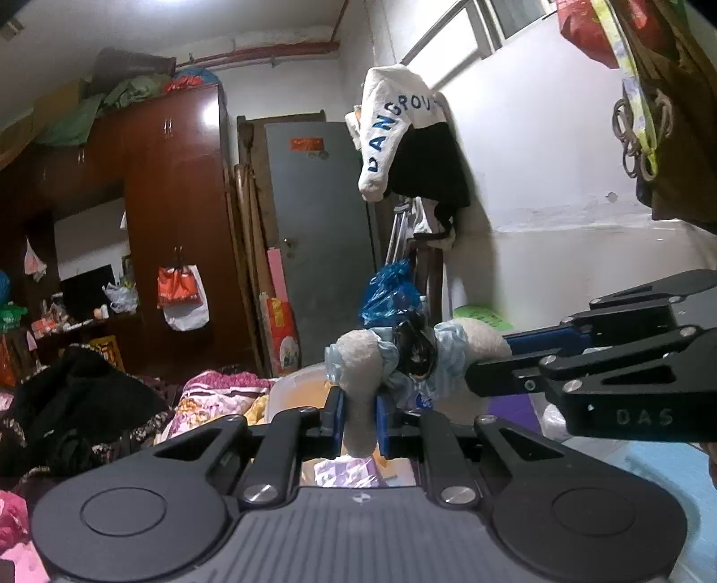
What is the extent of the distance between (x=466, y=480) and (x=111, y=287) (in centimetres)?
272.2

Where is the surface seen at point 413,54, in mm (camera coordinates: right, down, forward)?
(234, -1135, 1086)

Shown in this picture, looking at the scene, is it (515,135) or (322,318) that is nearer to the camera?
(515,135)

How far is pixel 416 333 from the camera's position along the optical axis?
15.6 centimetres

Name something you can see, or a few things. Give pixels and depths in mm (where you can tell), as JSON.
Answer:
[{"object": "wardrobe", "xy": [179, 224], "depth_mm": 1976}, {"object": "white garment", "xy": [395, 130], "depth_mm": 1045}, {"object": "clear plastic basket", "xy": [291, 394]}, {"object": "plush toy", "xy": [359, 381], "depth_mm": 141}, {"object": "grey door", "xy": [323, 233], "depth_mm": 2541}]

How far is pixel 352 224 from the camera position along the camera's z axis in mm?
2598

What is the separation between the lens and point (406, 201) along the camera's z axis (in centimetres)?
170.8

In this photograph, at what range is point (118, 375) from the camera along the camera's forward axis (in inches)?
40.60

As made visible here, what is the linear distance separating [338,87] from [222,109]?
108.0 centimetres

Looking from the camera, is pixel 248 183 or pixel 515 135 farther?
pixel 248 183

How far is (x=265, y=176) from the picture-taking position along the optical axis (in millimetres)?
2403

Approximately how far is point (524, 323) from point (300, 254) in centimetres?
183.9

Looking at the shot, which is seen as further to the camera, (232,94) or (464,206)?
(232,94)

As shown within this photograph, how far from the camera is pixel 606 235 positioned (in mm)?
685

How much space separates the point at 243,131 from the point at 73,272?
6.475 feet

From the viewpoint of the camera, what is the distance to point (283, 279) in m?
2.521

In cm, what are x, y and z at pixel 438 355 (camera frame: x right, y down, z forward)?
(3.8, 1.7, 15.4)

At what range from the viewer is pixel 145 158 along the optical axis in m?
1.799
